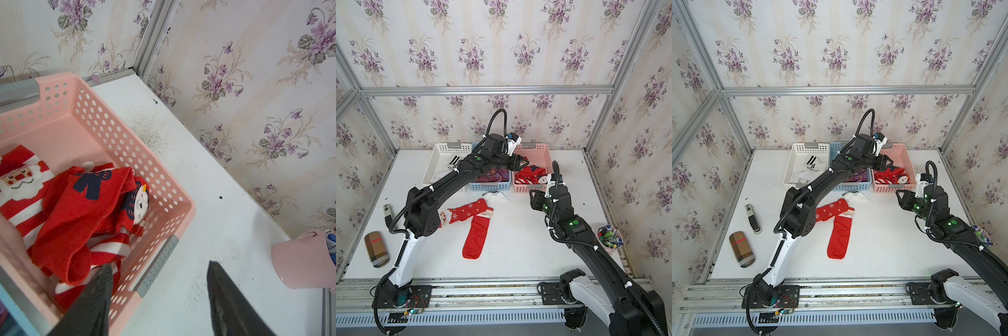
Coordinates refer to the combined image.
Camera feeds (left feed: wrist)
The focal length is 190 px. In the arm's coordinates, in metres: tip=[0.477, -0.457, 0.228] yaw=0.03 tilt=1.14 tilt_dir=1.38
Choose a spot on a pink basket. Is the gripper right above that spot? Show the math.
Pink basket: at (118, 136)
Where the gripper would land: (96, 295)
Offset right in the image ≈ -0.014 m (measured parallel to the ground, though from here the point appears right of the landing spot)
Offset up in the image ≈ 0.214 m
Image right, in the arm's axes = (cos(yaw), sin(yaw)) = (cos(0.03), sin(0.03)) = (1.000, 0.030)
Image up, in the arm's axes = (-sin(yaw), cos(yaw)) = (-0.030, 1.000)
Move = offset right × image right + offset up × image up = -0.014 × (1.000, 0.030) + 0.214 × (-0.030, 1.000) = (-0.020, 0.214) m
Goal = tip + move = (0.477, -0.457) + (-0.020, 0.214) = (0.457, -0.243) m
Length of the move = √((-0.020)² + 0.214²) = 0.215 m
Lined up (within 0.02 m)? 0.215 ≥ 0.02, so no
